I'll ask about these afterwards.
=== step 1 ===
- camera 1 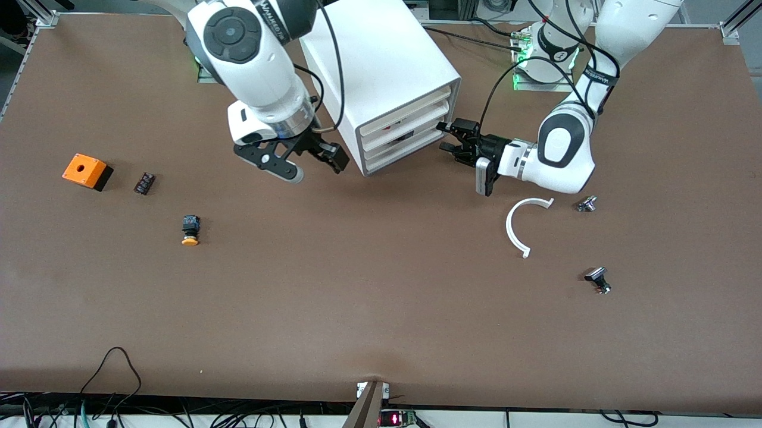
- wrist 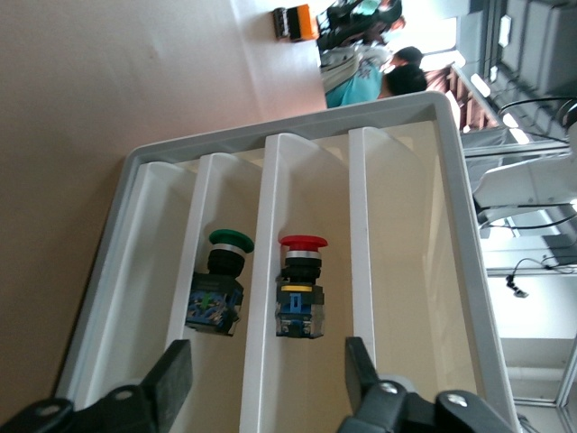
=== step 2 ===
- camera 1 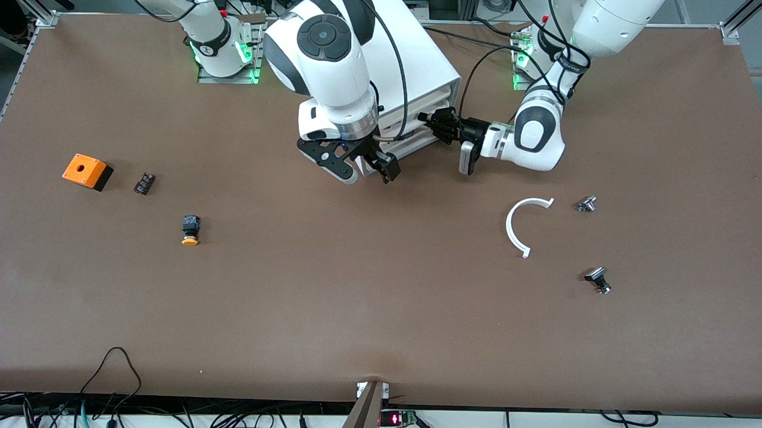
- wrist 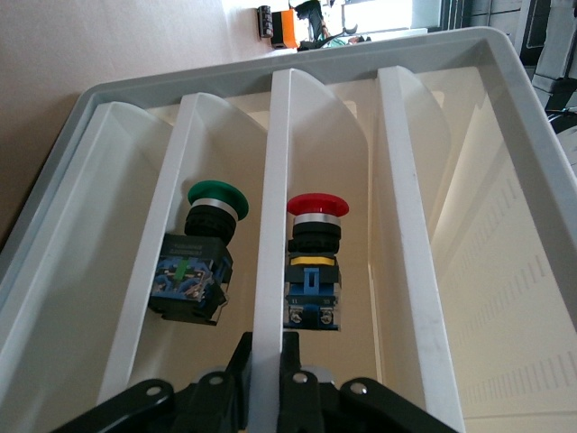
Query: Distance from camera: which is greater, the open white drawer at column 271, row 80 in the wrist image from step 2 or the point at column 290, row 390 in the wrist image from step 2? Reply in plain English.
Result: As for the open white drawer at column 271, row 80 in the wrist image from step 2 and the point at column 290, row 390 in the wrist image from step 2, the farther away is the open white drawer at column 271, row 80 in the wrist image from step 2.
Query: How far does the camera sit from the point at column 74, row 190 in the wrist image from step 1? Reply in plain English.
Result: Relative to the camera, the point at column 74, row 190 in the wrist image from step 1 sits at a depth of 10.9 in.
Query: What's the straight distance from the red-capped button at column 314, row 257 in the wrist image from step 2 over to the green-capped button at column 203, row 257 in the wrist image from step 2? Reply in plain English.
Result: Straight-line distance, the red-capped button at column 314, row 257 in the wrist image from step 2 to the green-capped button at column 203, row 257 in the wrist image from step 2: 2.3 in.
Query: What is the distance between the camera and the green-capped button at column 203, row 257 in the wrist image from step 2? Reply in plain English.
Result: The range from the camera to the green-capped button at column 203, row 257 in the wrist image from step 2 is 7.2 in.
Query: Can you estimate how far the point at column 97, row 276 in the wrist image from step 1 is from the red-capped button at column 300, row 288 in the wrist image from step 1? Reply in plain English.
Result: The estimated distance from the point at column 97, row 276 in the wrist image from step 1 to the red-capped button at column 300, row 288 in the wrist image from step 1 is 6.6 in.
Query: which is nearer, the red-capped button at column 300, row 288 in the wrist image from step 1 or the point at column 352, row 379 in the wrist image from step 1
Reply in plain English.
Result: Looking at the red-capped button at column 300, row 288 in the wrist image from step 1 and the point at column 352, row 379 in the wrist image from step 1, the camera sits closer to the point at column 352, row 379 in the wrist image from step 1.
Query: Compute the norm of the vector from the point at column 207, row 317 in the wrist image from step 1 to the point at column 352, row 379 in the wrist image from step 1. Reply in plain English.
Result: The distance of the point at column 207, row 317 in the wrist image from step 1 from the point at column 352, row 379 in the wrist image from step 1 is about 5.9 in.
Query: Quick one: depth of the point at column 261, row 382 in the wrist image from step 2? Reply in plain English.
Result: The range from the camera to the point at column 261, row 382 in the wrist image from step 2 is 5.2 in.
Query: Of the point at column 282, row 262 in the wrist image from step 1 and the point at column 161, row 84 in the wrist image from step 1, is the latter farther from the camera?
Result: yes
